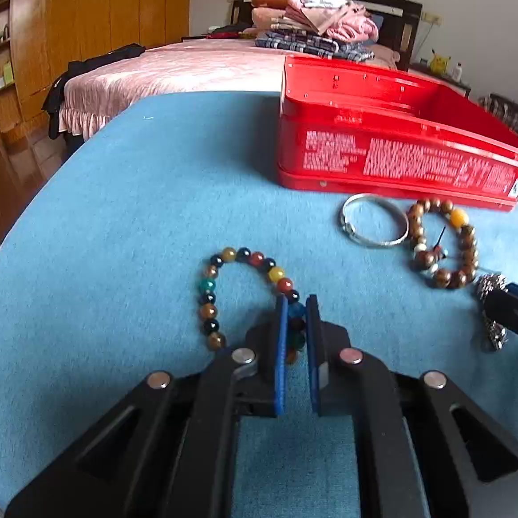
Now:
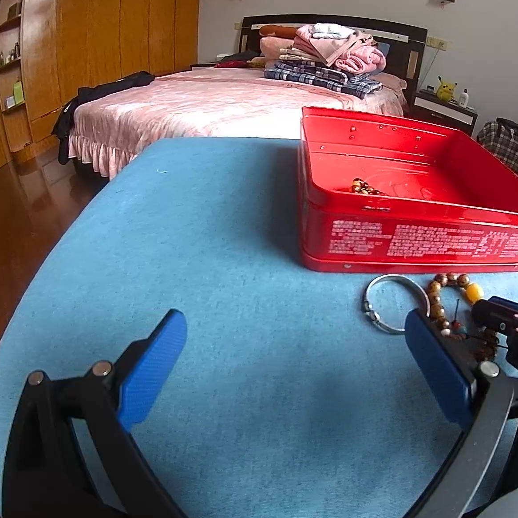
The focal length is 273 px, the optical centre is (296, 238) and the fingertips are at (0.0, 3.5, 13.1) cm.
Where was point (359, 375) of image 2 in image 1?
[333, 284]
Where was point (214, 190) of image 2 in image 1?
[197, 129]
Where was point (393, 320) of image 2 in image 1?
[370, 234]
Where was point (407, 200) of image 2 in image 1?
[380, 114]
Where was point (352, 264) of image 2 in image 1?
[328, 181]
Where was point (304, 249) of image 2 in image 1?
[280, 166]
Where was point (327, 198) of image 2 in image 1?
[299, 108]
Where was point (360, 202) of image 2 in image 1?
[331, 113]
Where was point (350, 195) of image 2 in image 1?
[322, 106]
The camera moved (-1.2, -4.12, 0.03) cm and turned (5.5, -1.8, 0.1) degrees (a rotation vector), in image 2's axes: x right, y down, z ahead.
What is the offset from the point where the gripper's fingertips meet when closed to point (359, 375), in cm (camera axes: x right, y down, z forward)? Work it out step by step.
Same point in image 1: (333, 284)
Lens distortion: too large to triangulate
Depth by eye ≈ 14.1 cm
Right of the camera ≈ 3.7 cm
Down from the camera ≈ 7.9 cm
From the fingertips = (right, down, depth) - fingertips = (3.7, 7.9, 14.1) - (0.0, 3.5, 13.1) = (3.7, 4.4, 1.0) cm
Between the fingers? no
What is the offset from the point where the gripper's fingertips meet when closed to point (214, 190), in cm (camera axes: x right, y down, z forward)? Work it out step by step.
Same point in image 1: (197, 129)
Lens distortion: too large to triangulate
Depth by eye ≈ 27.9 cm
Right of the camera ≈ -8.7 cm
Down from the camera ≈ -5.1 cm
From the fingertips = (right, down, depth) - fingertips = (-8.7, -5.1, 27.9) - (0.0, 3.5, 13.1) = (-8.7, -8.6, 14.8) cm
Between the fingers? no
